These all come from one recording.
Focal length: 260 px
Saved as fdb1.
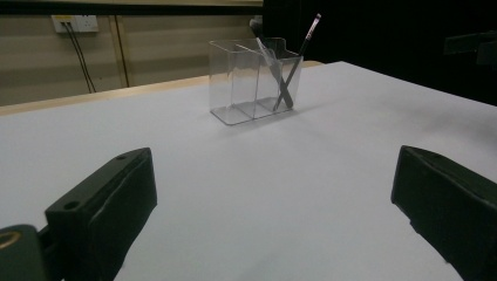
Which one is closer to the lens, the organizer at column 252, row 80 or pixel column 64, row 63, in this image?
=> the organizer at column 252, row 80
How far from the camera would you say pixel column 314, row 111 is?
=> 413 mm
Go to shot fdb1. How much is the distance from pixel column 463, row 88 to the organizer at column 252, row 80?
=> 894 mm
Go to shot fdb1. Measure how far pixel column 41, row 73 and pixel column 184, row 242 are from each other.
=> 1374 mm
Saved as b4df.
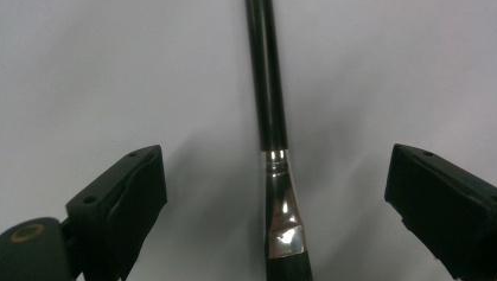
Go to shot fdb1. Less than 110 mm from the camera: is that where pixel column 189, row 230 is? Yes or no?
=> no
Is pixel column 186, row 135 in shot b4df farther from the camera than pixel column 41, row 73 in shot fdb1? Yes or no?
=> no
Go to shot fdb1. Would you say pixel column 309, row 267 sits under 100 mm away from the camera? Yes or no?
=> no
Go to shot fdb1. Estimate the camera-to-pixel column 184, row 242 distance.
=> 192 mm
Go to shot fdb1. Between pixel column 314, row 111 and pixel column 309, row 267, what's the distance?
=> 277 mm
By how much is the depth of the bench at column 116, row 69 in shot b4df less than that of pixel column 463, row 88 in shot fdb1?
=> 739 mm
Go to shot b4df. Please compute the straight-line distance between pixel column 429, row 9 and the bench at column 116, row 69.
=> 145 mm
